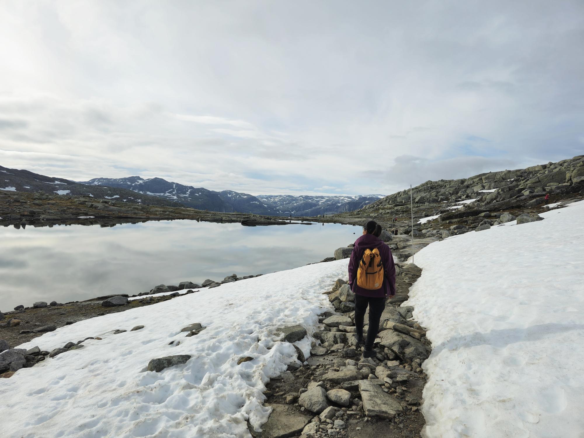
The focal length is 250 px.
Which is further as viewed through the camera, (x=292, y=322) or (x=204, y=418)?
(x=292, y=322)

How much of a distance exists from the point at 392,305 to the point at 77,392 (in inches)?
392

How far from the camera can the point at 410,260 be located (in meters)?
19.4

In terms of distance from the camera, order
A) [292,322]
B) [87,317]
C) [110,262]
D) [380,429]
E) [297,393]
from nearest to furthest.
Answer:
[380,429]
[297,393]
[292,322]
[87,317]
[110,262]

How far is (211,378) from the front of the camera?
5.68 metres

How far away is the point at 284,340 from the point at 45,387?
5571 millimetres

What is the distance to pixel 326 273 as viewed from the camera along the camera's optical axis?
15484 mm

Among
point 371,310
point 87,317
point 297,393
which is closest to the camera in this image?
point 297,393

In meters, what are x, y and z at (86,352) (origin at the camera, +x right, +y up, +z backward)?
(-6.22, -4.04, -7.65)

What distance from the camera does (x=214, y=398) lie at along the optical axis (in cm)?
502

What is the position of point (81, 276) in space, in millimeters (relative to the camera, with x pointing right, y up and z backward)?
(-21931, -5973, -26297)

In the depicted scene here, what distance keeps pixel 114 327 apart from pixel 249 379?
7.93 m

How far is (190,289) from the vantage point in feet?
65.8

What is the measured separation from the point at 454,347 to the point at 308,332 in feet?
13.4

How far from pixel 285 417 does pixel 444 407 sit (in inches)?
115

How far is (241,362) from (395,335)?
4.21 meters

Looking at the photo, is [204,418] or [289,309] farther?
[289,309]

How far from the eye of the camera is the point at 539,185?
57500 millimetres

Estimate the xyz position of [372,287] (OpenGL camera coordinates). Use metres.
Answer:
(2.03, -1.72, -6.39)

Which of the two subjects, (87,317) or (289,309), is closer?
(289,309)

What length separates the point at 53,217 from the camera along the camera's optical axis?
78.4 meters

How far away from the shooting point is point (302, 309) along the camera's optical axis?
10023mm

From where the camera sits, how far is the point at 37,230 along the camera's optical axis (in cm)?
5872
